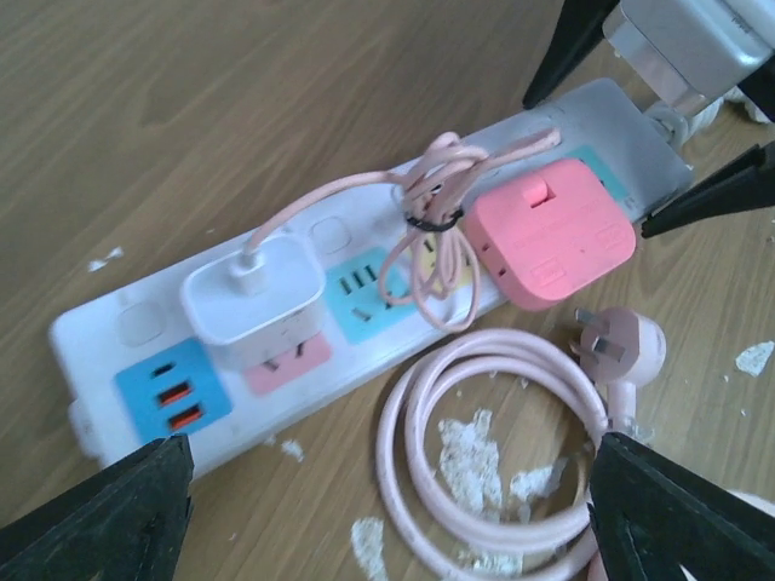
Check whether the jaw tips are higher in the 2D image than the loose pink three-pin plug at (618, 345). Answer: no
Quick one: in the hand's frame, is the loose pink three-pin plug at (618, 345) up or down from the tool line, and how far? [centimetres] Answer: down 4
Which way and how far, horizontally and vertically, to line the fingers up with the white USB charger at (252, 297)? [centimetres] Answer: left 4 and up 1
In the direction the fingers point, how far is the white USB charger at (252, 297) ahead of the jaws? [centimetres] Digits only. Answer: 6
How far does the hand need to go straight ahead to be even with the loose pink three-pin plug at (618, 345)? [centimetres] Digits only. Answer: 11
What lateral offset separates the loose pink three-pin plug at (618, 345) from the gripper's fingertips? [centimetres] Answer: right 10
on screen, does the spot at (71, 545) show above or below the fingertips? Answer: below
